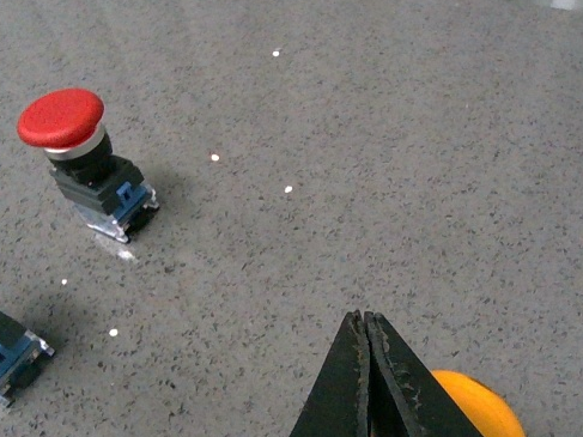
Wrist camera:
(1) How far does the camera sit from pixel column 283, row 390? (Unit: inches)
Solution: 8.1 inches or so.
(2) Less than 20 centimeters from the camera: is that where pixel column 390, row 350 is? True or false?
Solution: True.
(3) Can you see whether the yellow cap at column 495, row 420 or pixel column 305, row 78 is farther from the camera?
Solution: It's pixel column 305, row 78.
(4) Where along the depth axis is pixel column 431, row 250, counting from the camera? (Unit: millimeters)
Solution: The depth is 241 millimeters.
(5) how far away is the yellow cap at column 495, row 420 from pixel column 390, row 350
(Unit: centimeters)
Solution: About 5.5 centimeters, straight-line.
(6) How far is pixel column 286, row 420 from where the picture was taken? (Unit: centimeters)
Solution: Looks like 19.7 centimeters.
